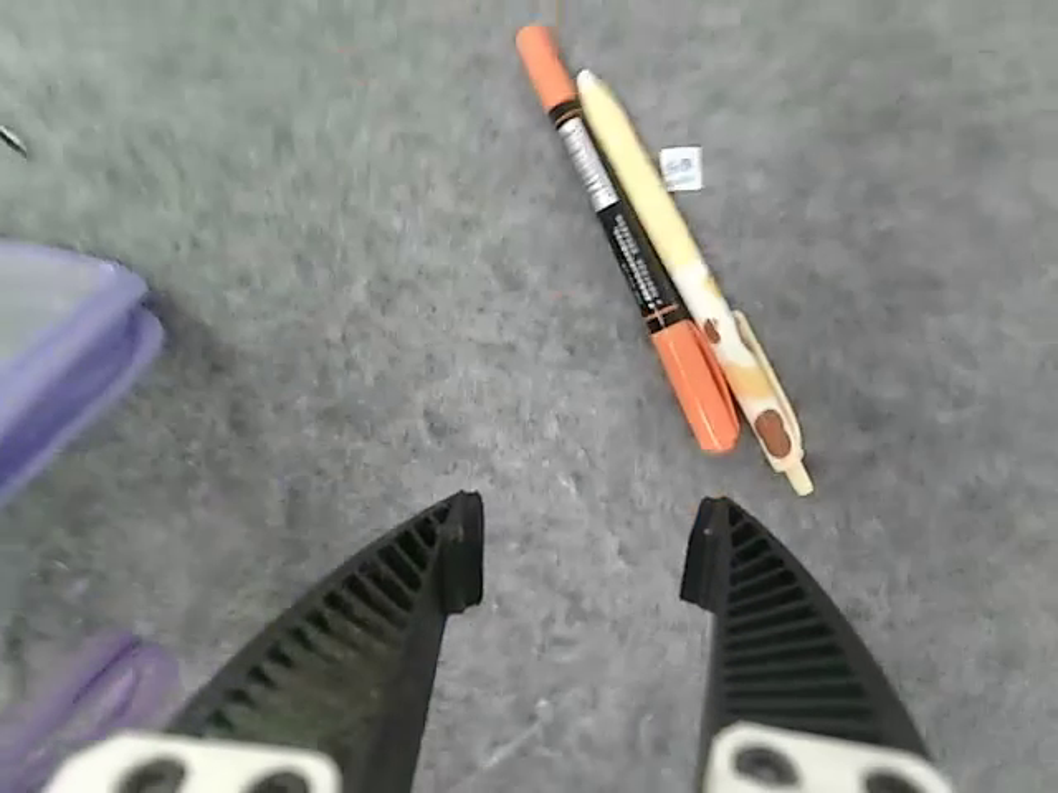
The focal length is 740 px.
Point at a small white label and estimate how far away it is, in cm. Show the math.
Position in the image: (678, 166)
Edges: (679, 148), (682, 191)
Apparent size = sqrt((682 - 679)^2 + (191 - 148)^2) = 43 px
Actual size: about 1.4 cm
Distance from the camera = focal length * actual size / apparent size = 740 * 1.4 / 43 = 24.1 cm
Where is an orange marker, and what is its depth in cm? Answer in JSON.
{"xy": [629, 248], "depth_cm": 22.6}
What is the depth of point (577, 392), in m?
0.230
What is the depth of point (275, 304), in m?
0.224
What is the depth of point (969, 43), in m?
0.245
